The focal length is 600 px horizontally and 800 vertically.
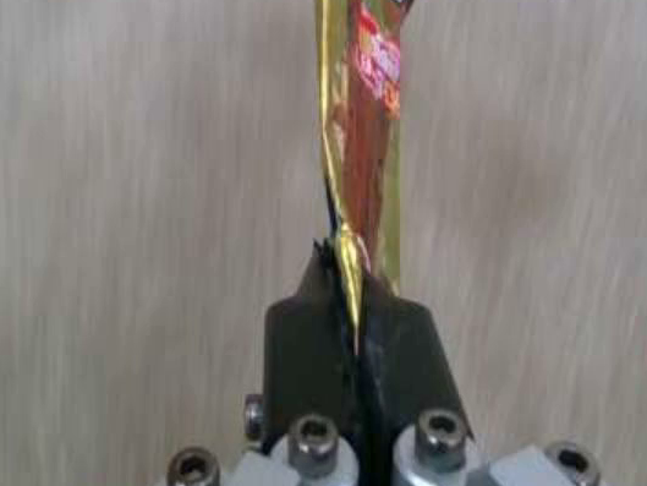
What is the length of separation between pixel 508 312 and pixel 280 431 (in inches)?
6.33

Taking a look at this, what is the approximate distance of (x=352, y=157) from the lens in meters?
0.125

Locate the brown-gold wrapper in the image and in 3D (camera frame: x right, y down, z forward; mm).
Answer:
[369,89], at (9, -24, 127)

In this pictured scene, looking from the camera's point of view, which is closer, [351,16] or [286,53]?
[351,16]

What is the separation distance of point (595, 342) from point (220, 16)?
18.4 cm

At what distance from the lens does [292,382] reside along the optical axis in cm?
10.5

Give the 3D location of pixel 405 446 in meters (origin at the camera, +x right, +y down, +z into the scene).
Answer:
(0.013, 0.024, 0.093)

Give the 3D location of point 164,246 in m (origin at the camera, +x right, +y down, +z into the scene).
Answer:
(-0.059, 0.001, 0.217)

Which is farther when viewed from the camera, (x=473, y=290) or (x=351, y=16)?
(x=473, y=290)

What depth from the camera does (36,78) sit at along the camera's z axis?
0.231 m

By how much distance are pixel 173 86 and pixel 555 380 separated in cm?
17.3

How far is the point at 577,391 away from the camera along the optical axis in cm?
23.0

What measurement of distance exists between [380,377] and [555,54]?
227 millimetres

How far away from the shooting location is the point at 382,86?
0.422ft

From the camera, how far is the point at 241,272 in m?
0.219

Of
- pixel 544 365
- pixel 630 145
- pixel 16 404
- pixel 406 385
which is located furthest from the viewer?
pixel 630 145

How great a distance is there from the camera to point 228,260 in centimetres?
22.0

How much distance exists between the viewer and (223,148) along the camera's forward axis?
23.6 centimetres
